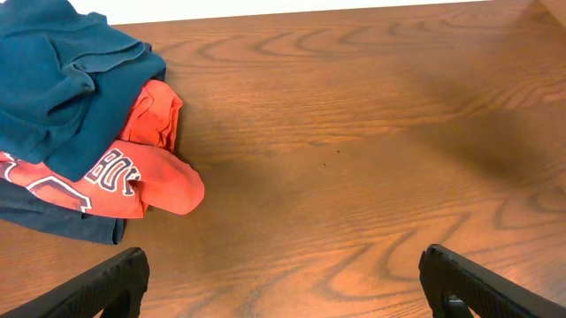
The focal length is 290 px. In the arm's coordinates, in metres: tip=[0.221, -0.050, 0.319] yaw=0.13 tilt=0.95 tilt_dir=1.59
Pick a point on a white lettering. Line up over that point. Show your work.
White lettering: pixel (111, 168)
Where the gripper would land: (245, 298)
Gap right in the image ≈ -0.153 m
Gap up in the image ≈ 0.117 m
Image right, in the arm's axes = (cos(yaw), sin(yaw)) = (cos(0.13), sin(0.13)) = (0.992, 0.130)
Image up, in the arm's axes = (-sin(yaw), cos(yaw)) = (-0.130, 0.992)
Move = gap right × image right + gap up × image up = -0.153 × (0.992, 0.130) + 0.117 × (-0.130, 0.992) = (-0.167, 0.096) m
New position = tip + move = (0.221, -0.050) + (-0.167, 0.096) = (0.054, 0.046) m
Distance to move = √((-0.167)² + 0.096²) = 0.193 m
Lined up to begin with (within 0.02 m)? 0.193 ≥ 0.02, so no
